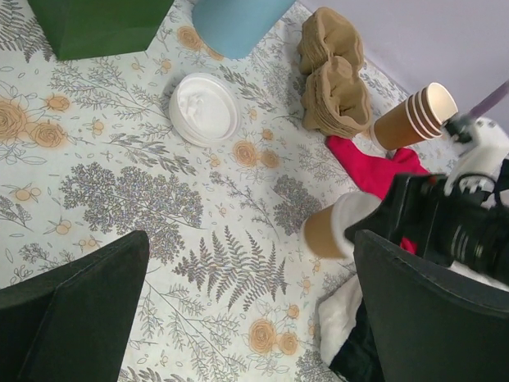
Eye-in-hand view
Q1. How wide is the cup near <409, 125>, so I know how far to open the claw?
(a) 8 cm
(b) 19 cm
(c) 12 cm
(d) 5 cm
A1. a

